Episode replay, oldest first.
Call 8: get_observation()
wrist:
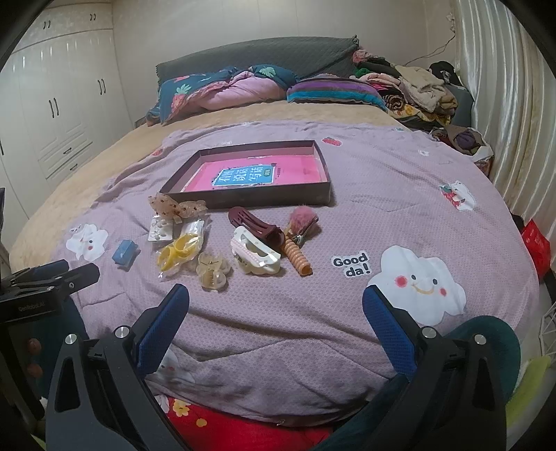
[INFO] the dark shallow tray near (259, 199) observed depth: 0.34 m.
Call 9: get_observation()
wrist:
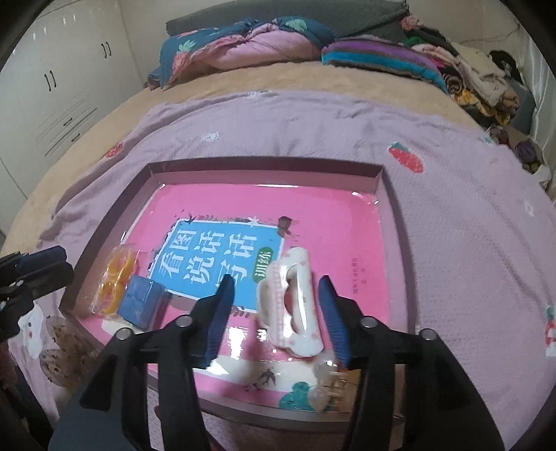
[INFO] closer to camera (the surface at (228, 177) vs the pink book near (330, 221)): The pink book near (330, 221).
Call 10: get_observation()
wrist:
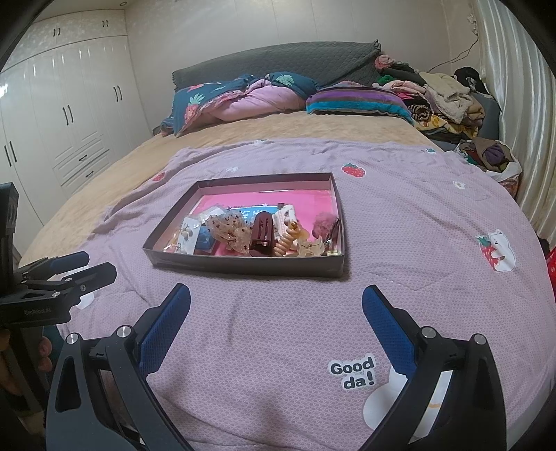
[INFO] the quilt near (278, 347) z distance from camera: 0.20 m.
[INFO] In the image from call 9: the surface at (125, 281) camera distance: 0.16 m.
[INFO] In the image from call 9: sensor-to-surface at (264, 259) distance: 0.18 m.
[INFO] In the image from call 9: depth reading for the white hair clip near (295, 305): 0.13 m.
